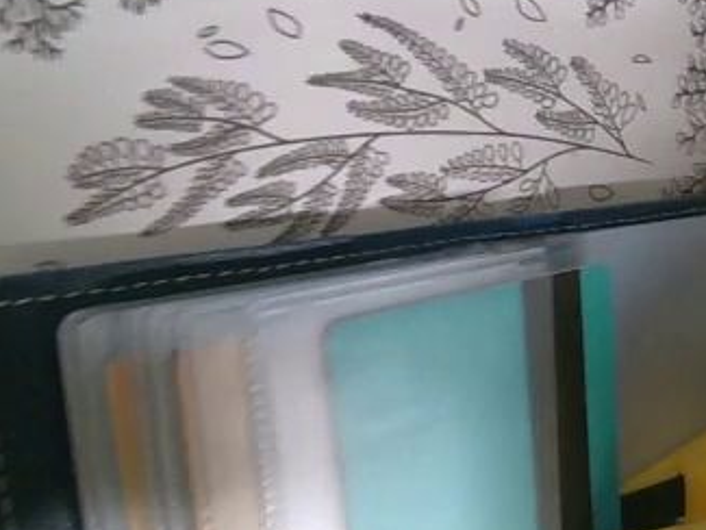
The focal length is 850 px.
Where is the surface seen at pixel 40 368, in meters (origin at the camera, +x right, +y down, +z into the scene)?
(-0.041, 0.013, 0.110)

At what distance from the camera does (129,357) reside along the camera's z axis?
0.115 meters

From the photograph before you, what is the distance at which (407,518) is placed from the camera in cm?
13.5

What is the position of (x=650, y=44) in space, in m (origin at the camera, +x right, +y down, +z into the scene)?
(0.058, -0.043, 0.168)

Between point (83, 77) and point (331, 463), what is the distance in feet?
0.213

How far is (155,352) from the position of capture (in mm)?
116

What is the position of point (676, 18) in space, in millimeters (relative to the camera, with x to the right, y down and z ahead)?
(64, -49, 171)

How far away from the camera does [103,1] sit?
11.7cm

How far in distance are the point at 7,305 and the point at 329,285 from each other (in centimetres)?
4.5

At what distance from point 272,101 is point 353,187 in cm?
1.9

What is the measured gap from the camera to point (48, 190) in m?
0.115

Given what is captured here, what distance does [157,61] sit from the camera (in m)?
0.121

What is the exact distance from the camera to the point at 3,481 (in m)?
0.109

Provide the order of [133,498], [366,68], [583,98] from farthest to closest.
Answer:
[583,98], [366,68], [133,498]

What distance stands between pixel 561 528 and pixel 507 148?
69mm

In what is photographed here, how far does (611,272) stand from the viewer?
15.8cm

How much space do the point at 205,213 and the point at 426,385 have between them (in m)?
0.044

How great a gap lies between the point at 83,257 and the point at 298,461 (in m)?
0.043

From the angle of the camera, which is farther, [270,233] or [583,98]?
[583,98]

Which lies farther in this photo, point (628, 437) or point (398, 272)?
point (628, 437)

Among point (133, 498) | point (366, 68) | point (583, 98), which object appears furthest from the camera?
point (583, 98)

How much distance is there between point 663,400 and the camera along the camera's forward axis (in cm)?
16.8

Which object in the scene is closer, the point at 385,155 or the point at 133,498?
the point at 133,498
